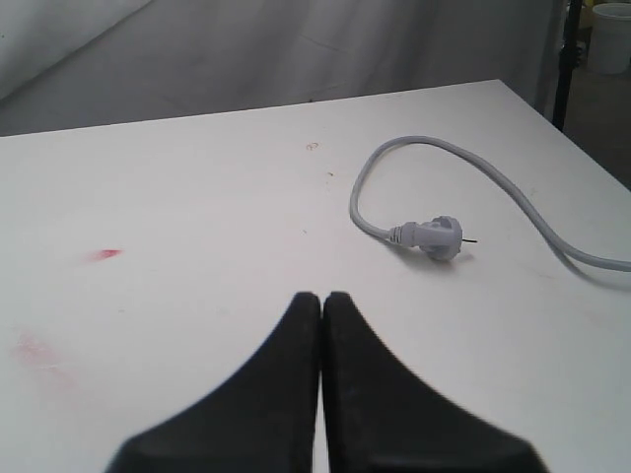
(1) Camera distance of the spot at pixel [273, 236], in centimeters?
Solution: 43.3 cm
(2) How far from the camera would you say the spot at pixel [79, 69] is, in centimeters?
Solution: 88.1 cm
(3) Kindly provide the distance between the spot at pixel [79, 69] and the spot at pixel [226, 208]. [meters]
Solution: 0.585 m
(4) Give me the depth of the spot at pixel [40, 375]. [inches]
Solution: 13.0 in
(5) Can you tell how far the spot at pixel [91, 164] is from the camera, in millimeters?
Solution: 572 mm
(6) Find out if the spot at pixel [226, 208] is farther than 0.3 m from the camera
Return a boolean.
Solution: True
